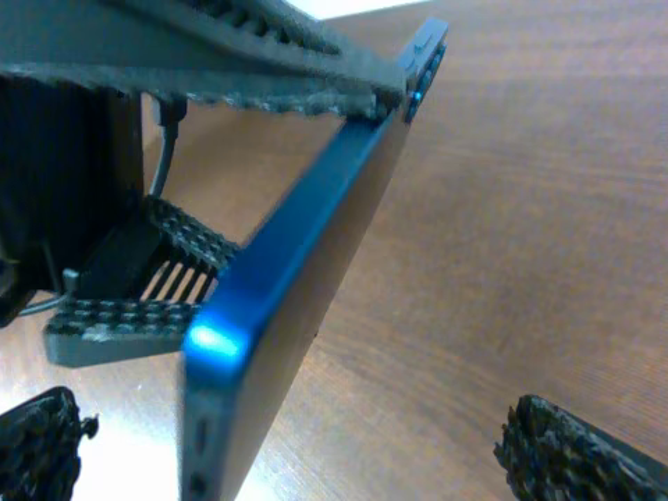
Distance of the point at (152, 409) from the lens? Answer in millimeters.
373 millimeters
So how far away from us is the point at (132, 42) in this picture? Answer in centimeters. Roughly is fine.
7 centimeters
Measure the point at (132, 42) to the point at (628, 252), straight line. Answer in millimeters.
267 millimeters
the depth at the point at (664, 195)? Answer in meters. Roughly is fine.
0.26 meters
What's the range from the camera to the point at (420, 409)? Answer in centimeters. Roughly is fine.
26 centimeters
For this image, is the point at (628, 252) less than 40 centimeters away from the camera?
yes
